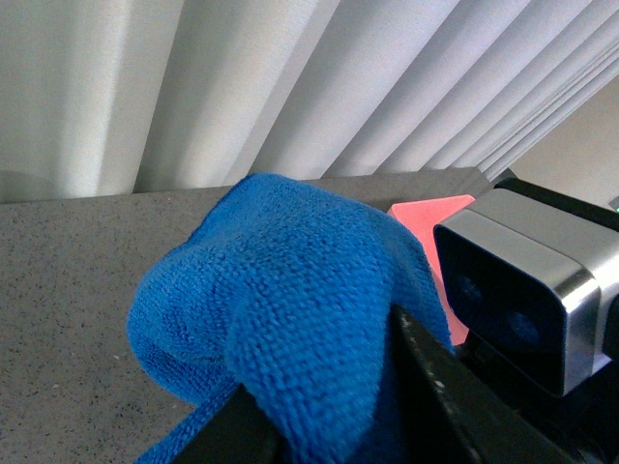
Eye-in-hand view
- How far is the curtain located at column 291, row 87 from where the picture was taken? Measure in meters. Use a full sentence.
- The curtain located at column 291, row 87 lies at roughly 0.472m from the camera.
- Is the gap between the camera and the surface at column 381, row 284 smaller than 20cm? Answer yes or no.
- yes
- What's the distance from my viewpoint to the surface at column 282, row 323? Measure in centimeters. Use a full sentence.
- Relative to the camera, the surface at column 282, row 323 sits at a depth of 7.1cm.
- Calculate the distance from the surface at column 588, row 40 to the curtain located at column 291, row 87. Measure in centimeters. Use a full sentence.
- Measured point to point, the surface at column 588, row 40 and the curtain located at column 291, row 87 are 56.6cm apart.
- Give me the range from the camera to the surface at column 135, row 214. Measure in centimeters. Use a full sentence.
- The distance between the lens and the surface at column 135, row 214 is 46.7cm.
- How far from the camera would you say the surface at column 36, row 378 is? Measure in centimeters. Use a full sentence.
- Seen from the camera, the surface at column 36, row 378 lies at a depth of 31.4cm.
